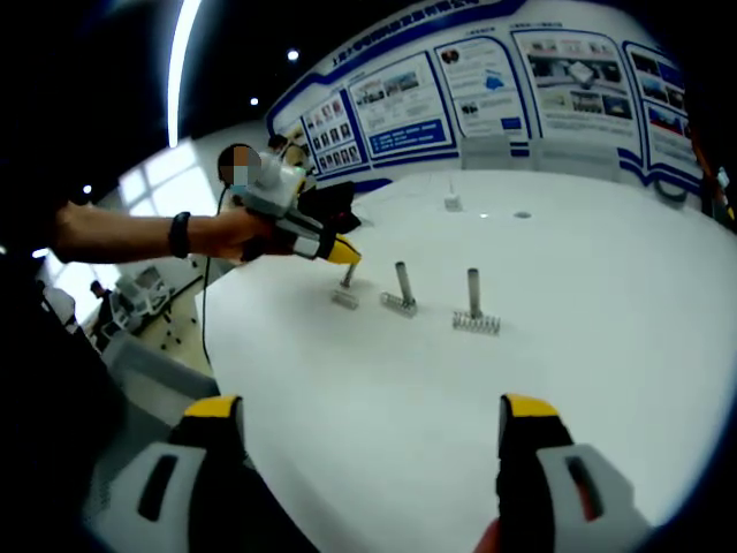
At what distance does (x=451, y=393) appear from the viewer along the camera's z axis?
0.596 feet

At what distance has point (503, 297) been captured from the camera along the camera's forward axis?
257 millimetres

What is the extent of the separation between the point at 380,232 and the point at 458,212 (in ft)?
0.63

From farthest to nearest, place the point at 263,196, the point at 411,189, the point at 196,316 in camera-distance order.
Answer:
the point at 196,316 → the point at 411,189 → the point at 263,196

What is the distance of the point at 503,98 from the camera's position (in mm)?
1327

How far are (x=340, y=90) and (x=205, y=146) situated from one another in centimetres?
268.0

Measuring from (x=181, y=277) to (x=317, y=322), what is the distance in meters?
4.42

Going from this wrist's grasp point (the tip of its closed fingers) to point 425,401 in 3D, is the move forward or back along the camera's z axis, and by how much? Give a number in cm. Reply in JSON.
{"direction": "forward", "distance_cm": 5.8}

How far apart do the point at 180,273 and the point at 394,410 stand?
4.58 meters

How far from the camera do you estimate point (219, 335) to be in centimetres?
36.5

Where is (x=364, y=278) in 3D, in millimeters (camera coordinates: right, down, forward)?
(-13, -11, 388)

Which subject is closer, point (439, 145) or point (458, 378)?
point (458, 378)

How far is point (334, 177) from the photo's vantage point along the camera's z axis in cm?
342.4

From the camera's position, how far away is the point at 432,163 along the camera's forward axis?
225.5cm

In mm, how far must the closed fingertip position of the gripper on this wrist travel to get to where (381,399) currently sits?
82

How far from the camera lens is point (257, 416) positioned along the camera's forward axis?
20.7cm

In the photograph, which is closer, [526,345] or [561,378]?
[561,378]

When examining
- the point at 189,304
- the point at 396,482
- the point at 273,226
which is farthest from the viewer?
the point at 189,304

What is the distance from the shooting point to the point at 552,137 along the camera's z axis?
1.26m

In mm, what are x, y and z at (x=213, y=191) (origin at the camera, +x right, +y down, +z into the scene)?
(-2814, -1657, 3382)

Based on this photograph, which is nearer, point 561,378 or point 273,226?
point 561,378

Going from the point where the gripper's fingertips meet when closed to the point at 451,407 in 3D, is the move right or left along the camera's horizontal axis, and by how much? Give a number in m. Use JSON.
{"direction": "right", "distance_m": 0.060}

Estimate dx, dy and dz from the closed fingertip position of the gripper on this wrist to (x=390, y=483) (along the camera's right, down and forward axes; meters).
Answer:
(0.009, 0.079, 0.004)

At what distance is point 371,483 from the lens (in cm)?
13.3

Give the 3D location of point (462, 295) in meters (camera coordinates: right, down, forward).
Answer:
(0.111, 0.013, 0.284)

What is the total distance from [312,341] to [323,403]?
3.85 inches

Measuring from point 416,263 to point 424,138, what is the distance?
2.32 metres
